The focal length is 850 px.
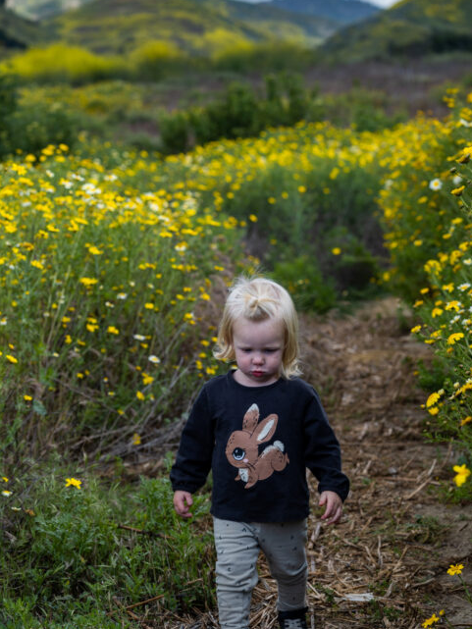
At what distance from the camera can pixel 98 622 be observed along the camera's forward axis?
100 inches

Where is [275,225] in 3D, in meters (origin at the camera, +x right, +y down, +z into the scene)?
(0.38, -0.86, 8.38)

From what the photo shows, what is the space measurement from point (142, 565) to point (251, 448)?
0.69 m

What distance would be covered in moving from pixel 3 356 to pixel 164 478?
34.1 inches

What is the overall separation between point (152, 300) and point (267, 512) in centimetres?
230

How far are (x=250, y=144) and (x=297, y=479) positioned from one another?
440 inches

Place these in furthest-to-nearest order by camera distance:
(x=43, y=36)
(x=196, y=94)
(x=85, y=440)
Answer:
1. (x=43, y=36)
2. (x=196, y=94)
3. (x=85, y=440)

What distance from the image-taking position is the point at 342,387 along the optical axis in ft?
18.5

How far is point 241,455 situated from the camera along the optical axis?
9.06 ft

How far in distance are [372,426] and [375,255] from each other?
15.2 ft

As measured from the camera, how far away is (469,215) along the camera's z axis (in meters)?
2.98

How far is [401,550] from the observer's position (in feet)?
11.4

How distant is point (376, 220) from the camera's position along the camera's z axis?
31.2ft

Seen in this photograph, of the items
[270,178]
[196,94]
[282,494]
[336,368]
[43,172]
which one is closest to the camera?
[282,494]

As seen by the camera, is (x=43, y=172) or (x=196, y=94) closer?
(x=43, y=172)

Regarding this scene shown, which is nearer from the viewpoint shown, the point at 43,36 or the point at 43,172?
the point at 43,172

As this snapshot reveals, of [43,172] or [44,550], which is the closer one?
[44,550]

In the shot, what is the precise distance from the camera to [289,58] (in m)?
32.2

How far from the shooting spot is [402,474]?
14.1 feet

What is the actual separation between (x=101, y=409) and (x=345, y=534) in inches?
56.3

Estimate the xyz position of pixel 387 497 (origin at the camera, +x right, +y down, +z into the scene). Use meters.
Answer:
(0.72, 0.88, 4.04)

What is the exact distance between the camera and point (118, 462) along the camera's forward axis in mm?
3796

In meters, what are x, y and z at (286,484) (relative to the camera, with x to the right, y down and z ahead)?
(0.16, 0.55, 2.73)
